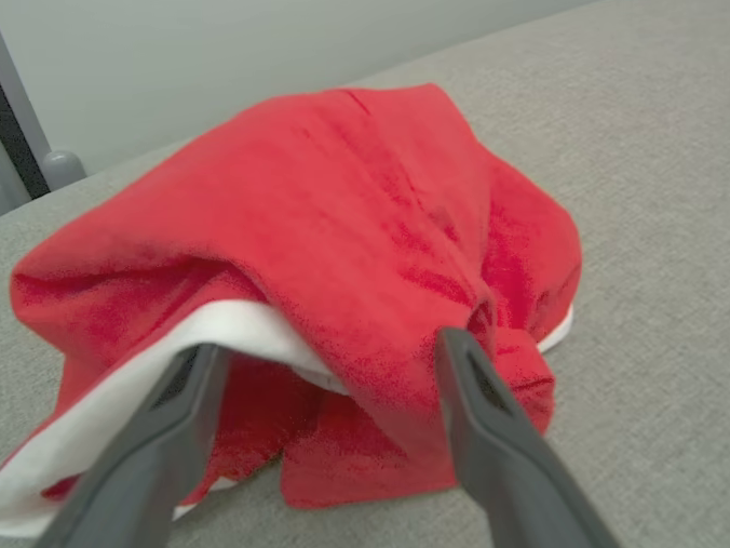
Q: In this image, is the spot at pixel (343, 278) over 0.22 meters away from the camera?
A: No.
